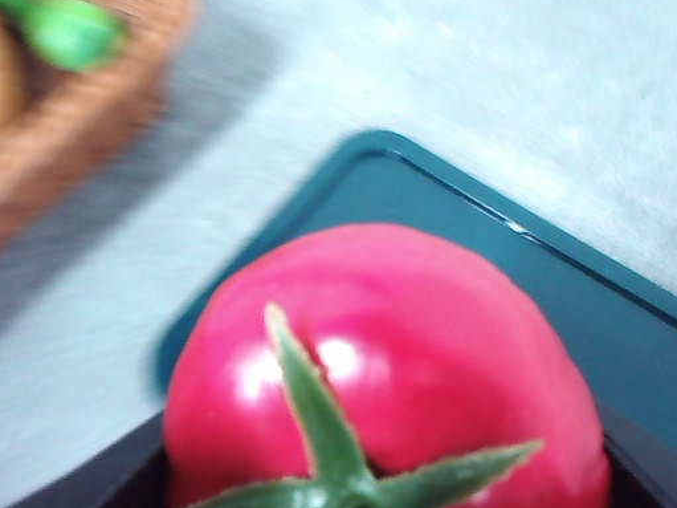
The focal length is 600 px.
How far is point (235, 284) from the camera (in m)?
0.09
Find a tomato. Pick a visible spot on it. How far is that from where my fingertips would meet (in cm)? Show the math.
Where the fingertips would meet: pixel (386, 400), depth ~ 12.3 cm
Tomato: pixel (443, 364), depth ~ 7.2 cm
Forward = object depth - fingertip depth = 7.2 - 12.3 = -5.1 cm
Right of the fingertips ~ 0.6 cm
Down from the fingertips ~ -1.7 cm
Distance = sqrt(forward**2 + right**2 + down**2) = sqrt((-5.1)**2 + 0.6**2 + (-1.7)**2) = 5.4 cm
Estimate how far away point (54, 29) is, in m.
0.24
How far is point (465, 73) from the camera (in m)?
0.32
